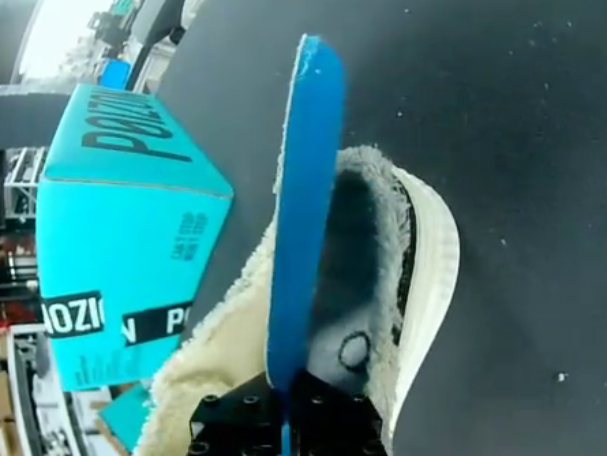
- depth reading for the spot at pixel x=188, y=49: 37 centimetres
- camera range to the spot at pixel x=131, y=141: 22 centimetres
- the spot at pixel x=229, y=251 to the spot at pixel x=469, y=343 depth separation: 13 centimetres
